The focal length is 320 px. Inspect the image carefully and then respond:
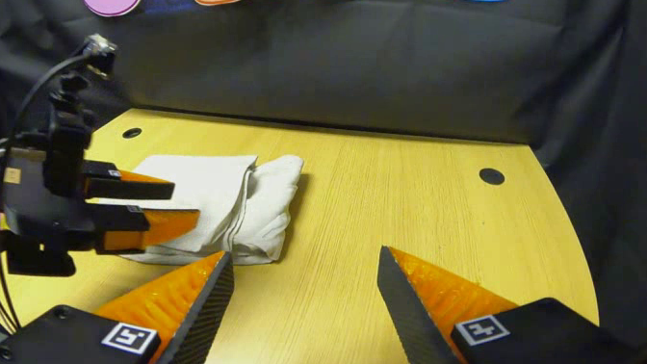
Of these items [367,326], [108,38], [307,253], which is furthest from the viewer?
[108,38]

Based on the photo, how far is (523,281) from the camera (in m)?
0.364

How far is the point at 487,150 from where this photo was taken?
0.628 m

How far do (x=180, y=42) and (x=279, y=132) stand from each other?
33.8 centimetres

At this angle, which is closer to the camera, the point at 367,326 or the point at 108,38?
the point at 367,326

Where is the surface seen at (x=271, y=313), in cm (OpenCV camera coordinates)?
(-6.1, 19.1, 35.5)

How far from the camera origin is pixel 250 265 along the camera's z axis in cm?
41.6

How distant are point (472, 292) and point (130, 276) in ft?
1.470

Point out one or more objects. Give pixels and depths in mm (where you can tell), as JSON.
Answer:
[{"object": "trousers", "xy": [236, 201]}, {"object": "black cloth wall", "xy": [356, 62], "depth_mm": 561}]

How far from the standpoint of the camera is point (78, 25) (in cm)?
53.2

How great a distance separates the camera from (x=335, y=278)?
1.312 ft

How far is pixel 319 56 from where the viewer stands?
56.7 centimetres

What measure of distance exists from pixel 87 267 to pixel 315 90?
1.939ft

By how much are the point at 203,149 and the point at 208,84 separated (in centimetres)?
18.1

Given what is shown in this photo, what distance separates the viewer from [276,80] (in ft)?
2.057

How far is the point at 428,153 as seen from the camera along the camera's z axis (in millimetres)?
628

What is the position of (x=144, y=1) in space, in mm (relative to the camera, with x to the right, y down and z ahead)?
(-401, -439, 488)

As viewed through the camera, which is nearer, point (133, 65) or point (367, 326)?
point (367, 326)
